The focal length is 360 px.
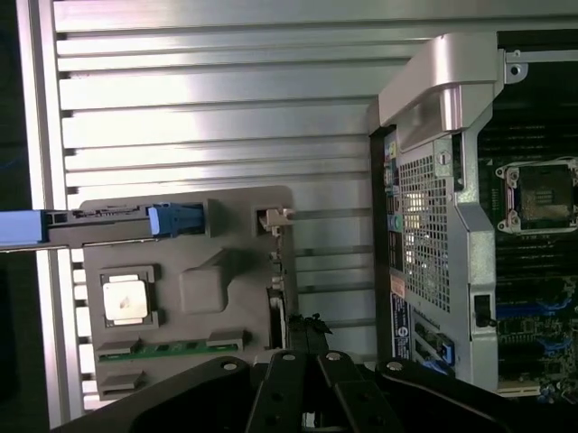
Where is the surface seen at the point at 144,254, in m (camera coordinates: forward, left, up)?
(0.368, 0.150, -0.036)

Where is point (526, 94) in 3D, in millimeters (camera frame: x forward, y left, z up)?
(309, -209, 111)

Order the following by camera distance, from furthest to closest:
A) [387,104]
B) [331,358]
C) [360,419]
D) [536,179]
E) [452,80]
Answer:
[536,179], [387,104], [452,80], [331,358], [360,419]

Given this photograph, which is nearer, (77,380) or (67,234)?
(67,234)

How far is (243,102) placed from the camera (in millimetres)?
373

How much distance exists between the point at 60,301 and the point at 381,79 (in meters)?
0.413

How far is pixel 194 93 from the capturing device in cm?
37.1

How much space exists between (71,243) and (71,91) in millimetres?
228

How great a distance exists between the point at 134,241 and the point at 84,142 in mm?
212

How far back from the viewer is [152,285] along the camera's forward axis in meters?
0.366

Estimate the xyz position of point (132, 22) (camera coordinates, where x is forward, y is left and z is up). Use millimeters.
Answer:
(366, 162, 207)

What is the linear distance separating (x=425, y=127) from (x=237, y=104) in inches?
7.83

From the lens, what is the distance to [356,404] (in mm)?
80

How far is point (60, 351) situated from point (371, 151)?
388mm

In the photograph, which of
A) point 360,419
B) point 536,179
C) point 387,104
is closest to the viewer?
point 360,419

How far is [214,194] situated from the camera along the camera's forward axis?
37.0 cm

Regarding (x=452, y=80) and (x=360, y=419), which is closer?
(x=360, y=419)

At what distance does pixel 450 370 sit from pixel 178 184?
0.298 meters

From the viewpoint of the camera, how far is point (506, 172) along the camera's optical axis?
0.360 m

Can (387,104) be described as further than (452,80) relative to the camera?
Yes

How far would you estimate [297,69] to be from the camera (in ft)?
1.222

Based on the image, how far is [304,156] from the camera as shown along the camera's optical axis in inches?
14.87

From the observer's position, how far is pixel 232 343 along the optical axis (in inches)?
13.85
